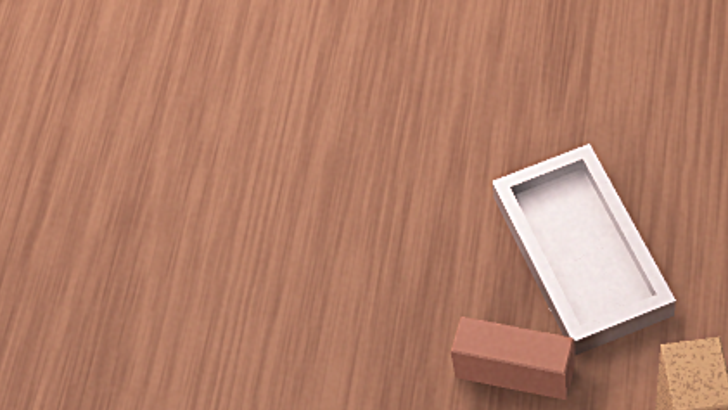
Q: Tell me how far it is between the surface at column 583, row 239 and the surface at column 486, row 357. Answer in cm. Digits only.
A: 8.4
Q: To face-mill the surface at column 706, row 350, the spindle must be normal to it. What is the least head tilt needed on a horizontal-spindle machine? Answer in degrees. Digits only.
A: 89
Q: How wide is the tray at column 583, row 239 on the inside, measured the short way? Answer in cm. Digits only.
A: 3.7
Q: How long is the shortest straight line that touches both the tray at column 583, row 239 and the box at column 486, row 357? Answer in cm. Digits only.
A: 0.4
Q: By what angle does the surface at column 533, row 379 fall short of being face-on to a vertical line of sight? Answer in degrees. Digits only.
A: 90
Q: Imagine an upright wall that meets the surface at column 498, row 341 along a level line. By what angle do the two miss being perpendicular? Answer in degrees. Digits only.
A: 0
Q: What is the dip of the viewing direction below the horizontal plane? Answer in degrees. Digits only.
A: 57
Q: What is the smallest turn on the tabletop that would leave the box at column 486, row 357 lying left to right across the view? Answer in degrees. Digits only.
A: 16
